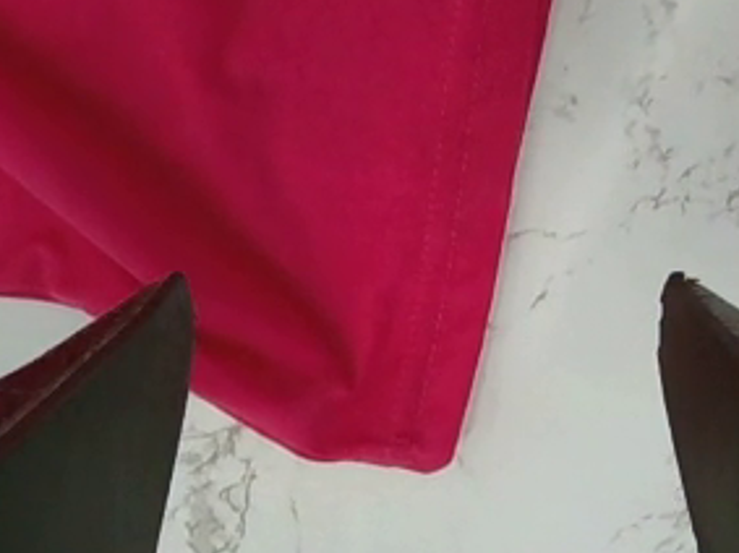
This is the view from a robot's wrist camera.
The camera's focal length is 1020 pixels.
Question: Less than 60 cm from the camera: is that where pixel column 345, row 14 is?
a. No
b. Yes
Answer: b.

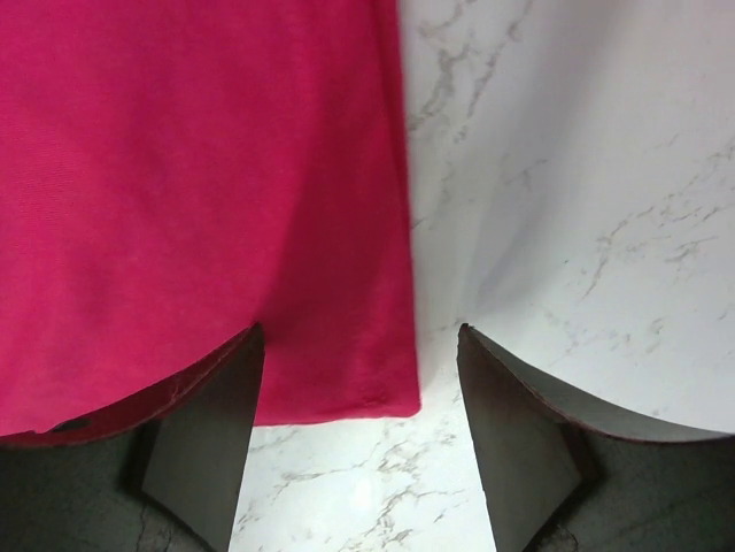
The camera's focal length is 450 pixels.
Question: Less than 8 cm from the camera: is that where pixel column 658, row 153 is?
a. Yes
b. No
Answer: b.

